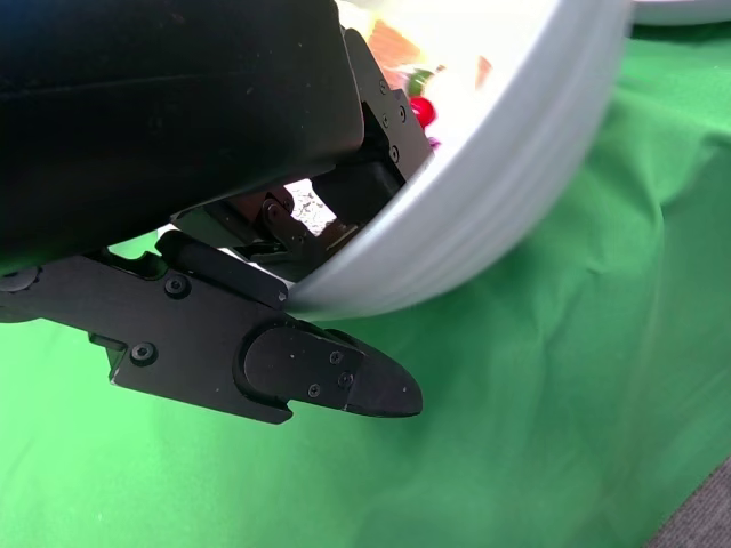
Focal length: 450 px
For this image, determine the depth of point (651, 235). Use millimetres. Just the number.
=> 176
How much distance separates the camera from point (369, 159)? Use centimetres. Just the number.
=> 13.6
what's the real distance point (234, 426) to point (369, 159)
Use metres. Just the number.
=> 0.133
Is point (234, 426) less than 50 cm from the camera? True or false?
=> true
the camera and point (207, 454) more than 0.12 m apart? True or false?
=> true
